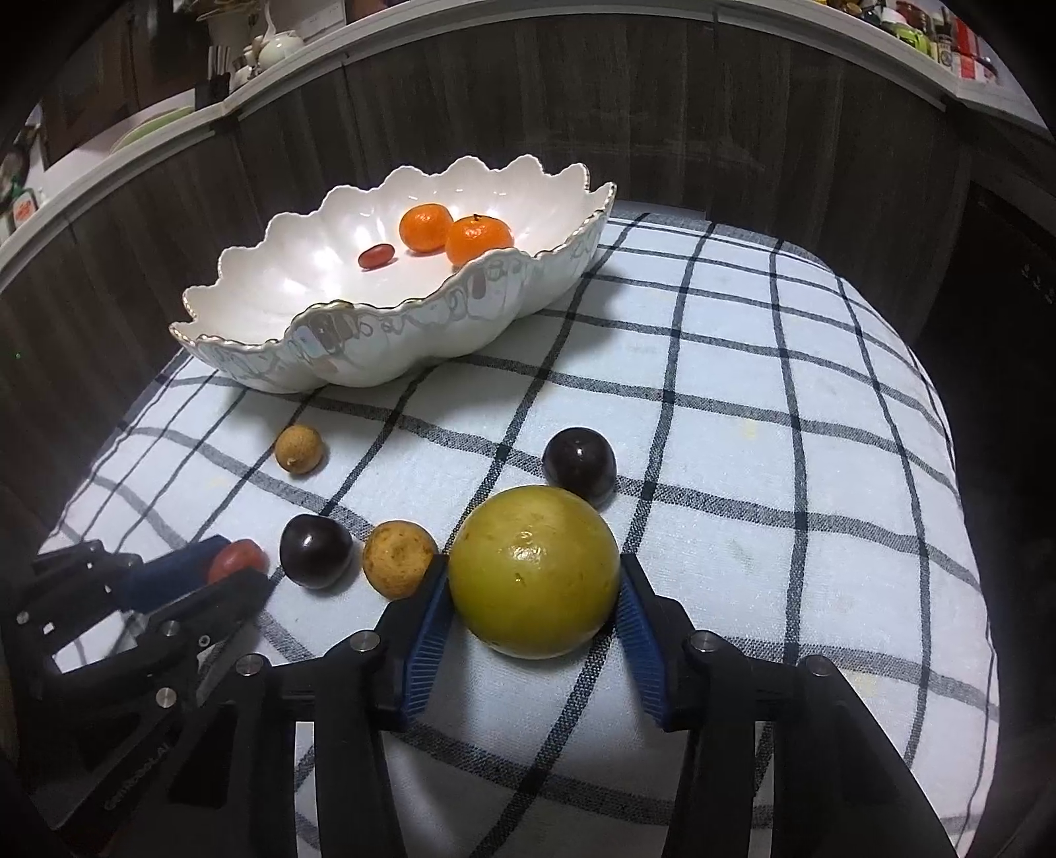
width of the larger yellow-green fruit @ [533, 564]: 4.4 cm
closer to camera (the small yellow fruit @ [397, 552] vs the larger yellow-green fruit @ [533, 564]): the larger yellow-green fruit
